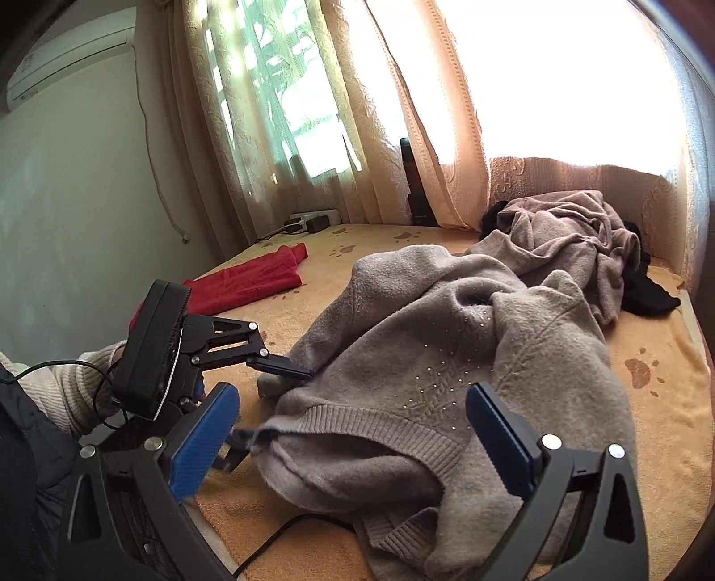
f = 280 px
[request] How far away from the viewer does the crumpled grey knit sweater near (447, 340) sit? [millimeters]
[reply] 191mm.
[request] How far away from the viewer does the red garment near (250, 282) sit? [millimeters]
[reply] 536mm.
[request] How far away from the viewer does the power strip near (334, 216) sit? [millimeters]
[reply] 858mm.
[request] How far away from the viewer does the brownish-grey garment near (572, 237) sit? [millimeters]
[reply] 263mm.
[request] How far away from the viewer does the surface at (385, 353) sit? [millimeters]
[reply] 207mm.
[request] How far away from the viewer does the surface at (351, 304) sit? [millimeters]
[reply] 256mm.
